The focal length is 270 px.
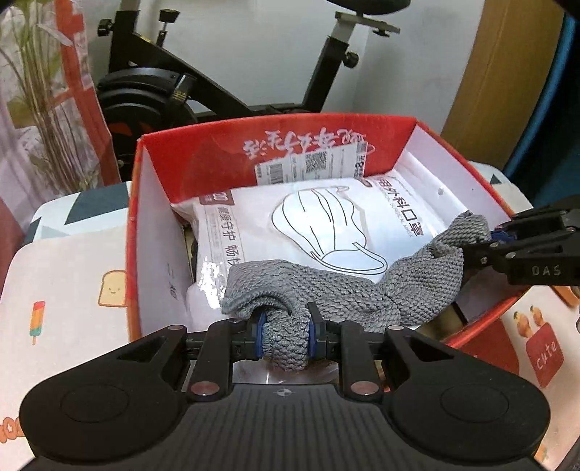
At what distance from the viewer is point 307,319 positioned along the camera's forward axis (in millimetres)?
124

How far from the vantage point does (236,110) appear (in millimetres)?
699

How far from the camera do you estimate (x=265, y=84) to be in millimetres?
887

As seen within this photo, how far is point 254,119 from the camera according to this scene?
21.7 centimetres

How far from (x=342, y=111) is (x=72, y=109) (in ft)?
3.369

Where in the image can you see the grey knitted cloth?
(337, 290)

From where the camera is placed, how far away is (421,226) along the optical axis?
23.4cm

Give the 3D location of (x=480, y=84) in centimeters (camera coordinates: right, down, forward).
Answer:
(45.1, -36.8, 41.8)

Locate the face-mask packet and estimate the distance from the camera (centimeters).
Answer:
(326, 221), 21.9 centimeters

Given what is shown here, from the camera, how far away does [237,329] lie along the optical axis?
0.103 metres

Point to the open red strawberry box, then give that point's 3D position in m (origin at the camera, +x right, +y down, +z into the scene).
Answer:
[141,225], at (-0.086, -0.011, 0.147)

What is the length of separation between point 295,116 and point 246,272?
0.527 ft

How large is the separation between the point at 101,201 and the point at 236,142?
0.239 metres

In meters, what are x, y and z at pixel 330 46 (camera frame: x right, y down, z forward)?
(0.126, -0.545, 0.592)

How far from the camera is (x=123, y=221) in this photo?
0.296 metres

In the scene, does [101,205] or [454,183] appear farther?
[101,205]

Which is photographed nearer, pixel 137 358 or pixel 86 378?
pixel 86 378

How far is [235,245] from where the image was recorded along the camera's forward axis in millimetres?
189

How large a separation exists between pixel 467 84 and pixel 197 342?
2.392 feet
